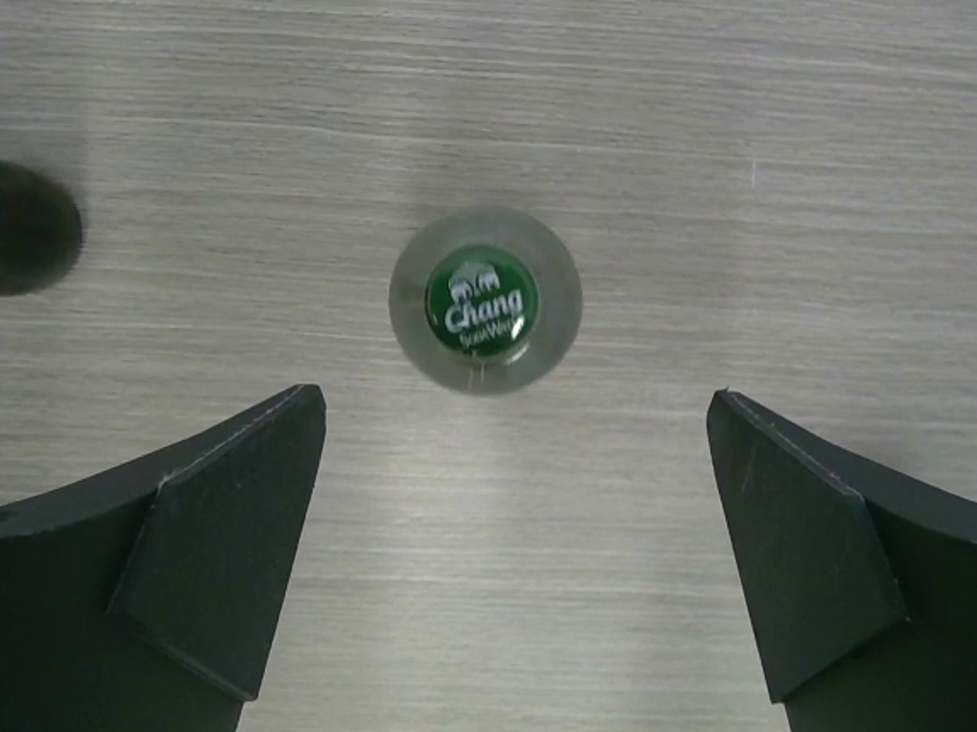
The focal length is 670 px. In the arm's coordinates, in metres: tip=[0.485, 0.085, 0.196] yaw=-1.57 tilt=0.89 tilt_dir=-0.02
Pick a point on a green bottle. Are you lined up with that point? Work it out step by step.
Green bottle: at (486, 298)
Going straight down, the gripper lands at: (511, 388)
Offset right in the picture ≈ -0.007 m
Offset up in the picture ≈ 0.024 m
Picture right, in the arm's axes = (cos(yaw), sin(yaw)) = (cos(-1.57), sin(-1.57)) = (0.001, -1.000)
Picture up, in the arm's axes = (-sin(yaw), cos(yaw)) = (1.000, 0.001)
Move = offset right * picture right + offset up * picture up = -0.007 * (0.001, -1.000) + 0.024 * (1.000, 0.001) = (0.024, 0.007) m
Goal = tip + move = (0.485, 0.085) + (0.024, 0.007) = (0.509, 0.092) m
Distance to move = sqrt(0.024^2 + 0.007^2) = 0.025 m
Lined up (within 0.02 m)? 0.025 >= 0.02, so no
